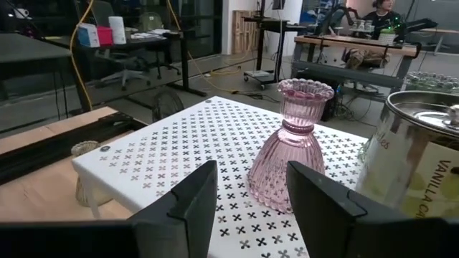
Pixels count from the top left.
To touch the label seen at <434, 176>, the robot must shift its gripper 95 millimetres right, 10 millimetres down and 9 millimetres forward.
